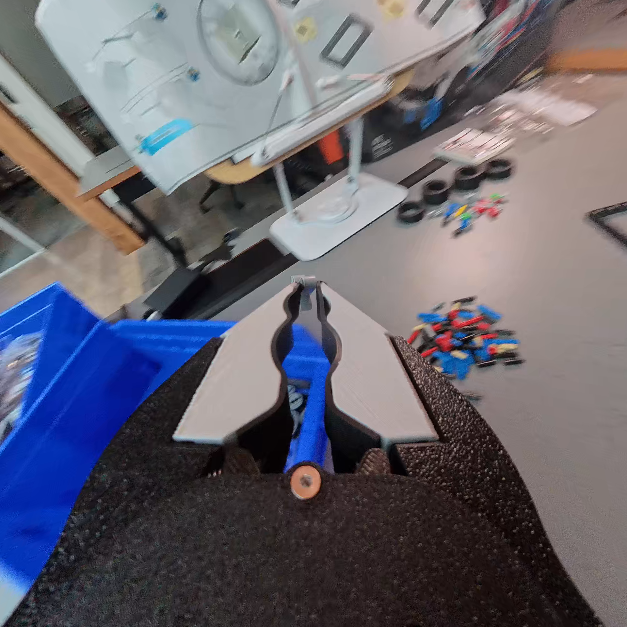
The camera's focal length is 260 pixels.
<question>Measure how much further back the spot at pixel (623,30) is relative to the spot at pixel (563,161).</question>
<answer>About 4.3 inches</answer>
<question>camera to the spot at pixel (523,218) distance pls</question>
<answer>About 13.9 inches</answer>
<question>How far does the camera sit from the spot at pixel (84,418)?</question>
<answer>About 12.1 inches</answer>
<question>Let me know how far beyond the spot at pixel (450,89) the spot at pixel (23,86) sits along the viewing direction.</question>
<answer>About 69.5 inches</answer>
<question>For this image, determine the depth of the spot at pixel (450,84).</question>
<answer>About 19.5 inches</answer>
